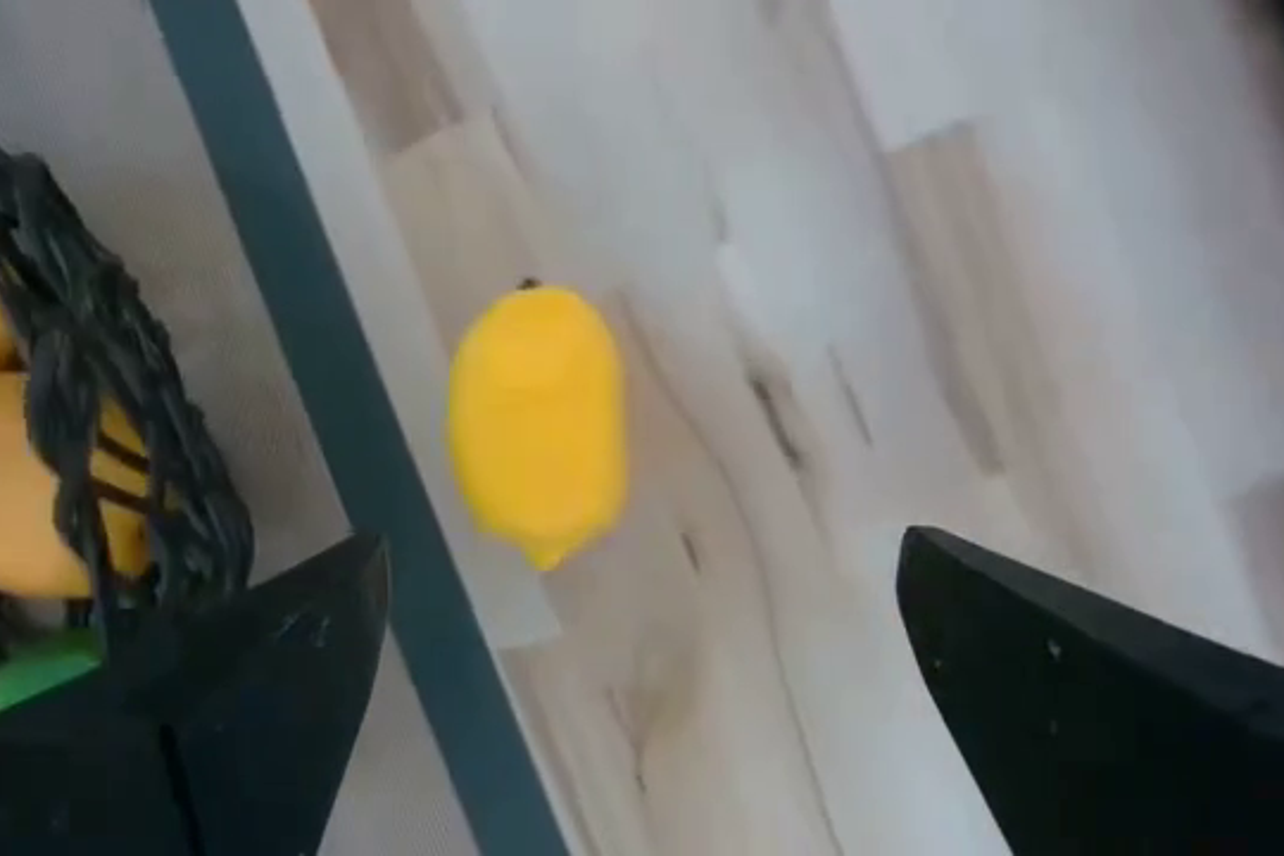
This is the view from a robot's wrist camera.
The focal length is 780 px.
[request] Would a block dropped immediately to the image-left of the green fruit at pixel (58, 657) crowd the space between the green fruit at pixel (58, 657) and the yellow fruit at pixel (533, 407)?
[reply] no
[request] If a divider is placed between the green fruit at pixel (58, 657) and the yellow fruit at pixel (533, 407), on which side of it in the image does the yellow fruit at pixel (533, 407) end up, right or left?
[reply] right
